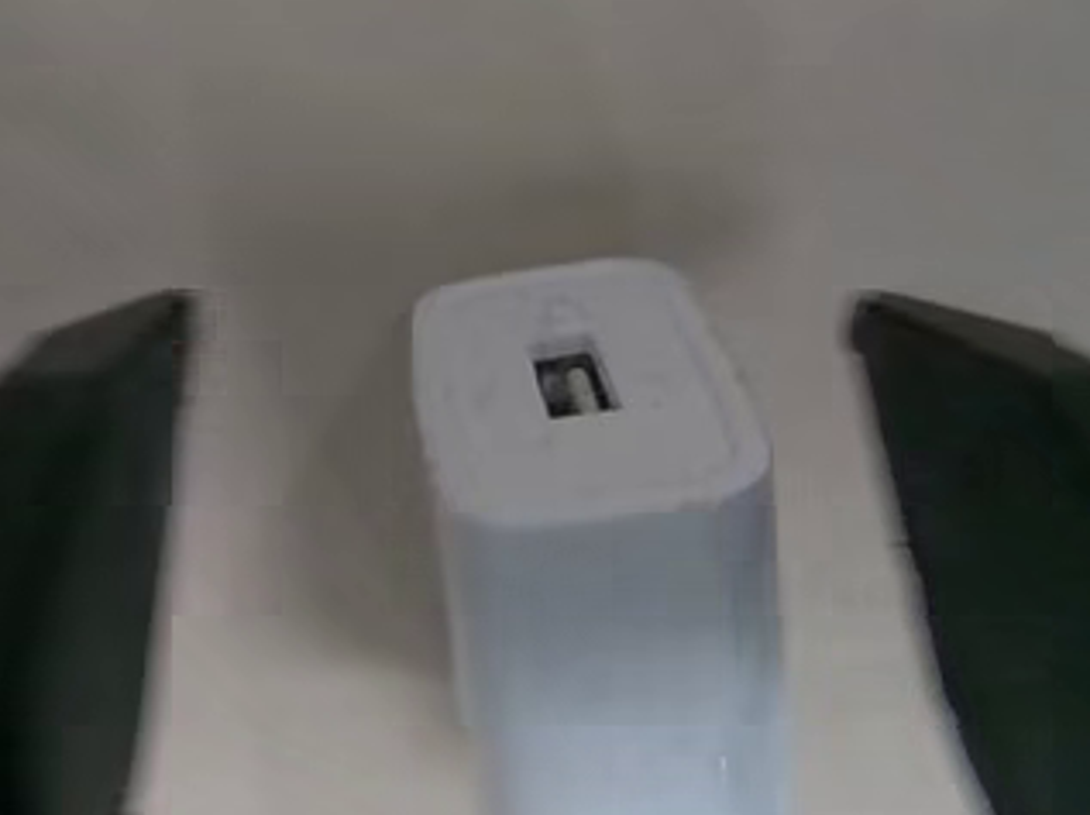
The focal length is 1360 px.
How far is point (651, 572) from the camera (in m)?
0.08
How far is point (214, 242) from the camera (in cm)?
11.5
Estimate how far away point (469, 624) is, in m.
0.09
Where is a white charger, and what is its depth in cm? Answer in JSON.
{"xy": [606, 593], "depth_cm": 8.5}
